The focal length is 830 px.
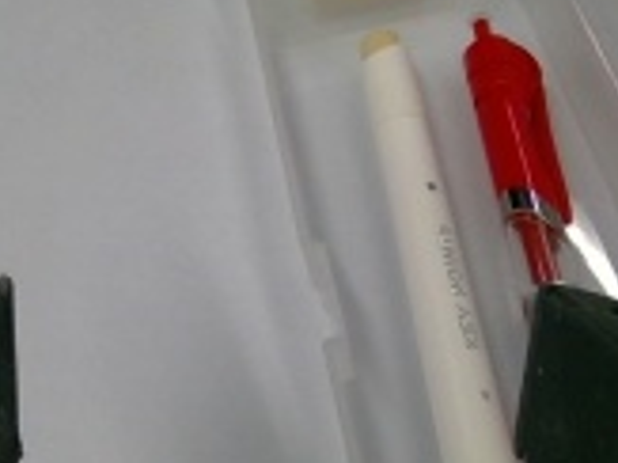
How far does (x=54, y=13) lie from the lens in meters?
0.241

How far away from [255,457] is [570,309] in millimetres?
90

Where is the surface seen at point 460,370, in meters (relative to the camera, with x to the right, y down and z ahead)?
(0.028, 0.026, 0.161)

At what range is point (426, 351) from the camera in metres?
0.165

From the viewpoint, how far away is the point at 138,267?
193 millimetres

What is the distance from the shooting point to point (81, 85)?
22.5 cm

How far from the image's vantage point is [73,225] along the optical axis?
0.659ft

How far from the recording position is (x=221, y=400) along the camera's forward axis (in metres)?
0.174

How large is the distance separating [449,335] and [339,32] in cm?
9.7

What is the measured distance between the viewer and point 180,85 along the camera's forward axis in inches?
8.71

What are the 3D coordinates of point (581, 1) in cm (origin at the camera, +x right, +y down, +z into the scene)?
(6.7, -5.7, 22.2)

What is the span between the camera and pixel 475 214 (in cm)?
19.2

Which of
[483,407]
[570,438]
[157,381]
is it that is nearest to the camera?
[570,438]

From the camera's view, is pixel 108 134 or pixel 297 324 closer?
pixel 297 324

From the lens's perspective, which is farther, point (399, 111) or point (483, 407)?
point (399, 111)

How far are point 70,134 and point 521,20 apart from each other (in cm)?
12.0

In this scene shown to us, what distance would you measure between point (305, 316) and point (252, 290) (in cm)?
1.4

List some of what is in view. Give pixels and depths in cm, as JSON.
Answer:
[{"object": "white pen", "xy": [456, 388], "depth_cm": 15.9}, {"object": "red pen", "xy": [521, 142], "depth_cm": 18.8}]
